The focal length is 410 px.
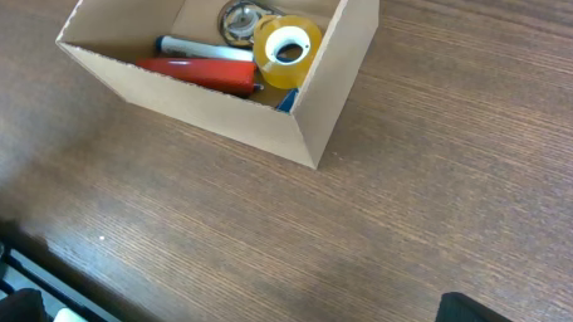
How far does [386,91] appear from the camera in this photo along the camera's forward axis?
326 millimetres

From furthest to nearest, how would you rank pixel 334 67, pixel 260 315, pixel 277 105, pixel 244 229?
pixel 277 105, pixel 244 229, pixel 260 315, pixel 334 67

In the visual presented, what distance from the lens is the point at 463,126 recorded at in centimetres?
30.7

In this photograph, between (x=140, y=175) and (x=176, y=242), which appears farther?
(x=140, y=175)

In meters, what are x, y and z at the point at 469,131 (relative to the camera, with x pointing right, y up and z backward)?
(0.129, 0.021, -0.305)

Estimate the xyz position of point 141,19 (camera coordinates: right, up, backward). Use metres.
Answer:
(-0.127, 0.124, -0.344)

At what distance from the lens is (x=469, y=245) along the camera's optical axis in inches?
11.08

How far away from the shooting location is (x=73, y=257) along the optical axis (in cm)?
33.4

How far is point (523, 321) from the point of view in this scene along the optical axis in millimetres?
263

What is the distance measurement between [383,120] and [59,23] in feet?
1.178

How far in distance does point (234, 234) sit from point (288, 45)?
155mm

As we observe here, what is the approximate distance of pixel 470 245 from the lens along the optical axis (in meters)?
0.281

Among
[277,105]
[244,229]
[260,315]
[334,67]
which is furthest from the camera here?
[277,105]

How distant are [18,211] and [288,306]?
26.9cm

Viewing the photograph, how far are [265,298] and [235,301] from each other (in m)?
0.023

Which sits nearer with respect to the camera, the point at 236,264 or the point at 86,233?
the point at 236,264

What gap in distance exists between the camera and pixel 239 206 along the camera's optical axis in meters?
0.320

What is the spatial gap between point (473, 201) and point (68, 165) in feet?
1.112

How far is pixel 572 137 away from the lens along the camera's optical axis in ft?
0.955

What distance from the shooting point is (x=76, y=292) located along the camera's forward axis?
0.302 m

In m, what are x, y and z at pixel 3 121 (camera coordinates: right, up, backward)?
(-0.298, 0.042, -0.397)

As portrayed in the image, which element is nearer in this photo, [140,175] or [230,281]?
[230,281]
